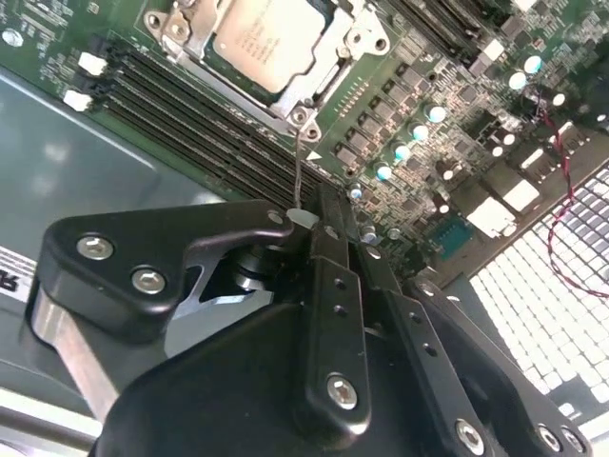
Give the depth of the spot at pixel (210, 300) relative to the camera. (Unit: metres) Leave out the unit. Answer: 0.10
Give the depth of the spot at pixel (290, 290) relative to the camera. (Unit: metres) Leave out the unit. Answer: 0.10
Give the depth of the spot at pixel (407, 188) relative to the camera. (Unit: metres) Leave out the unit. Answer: 0.23
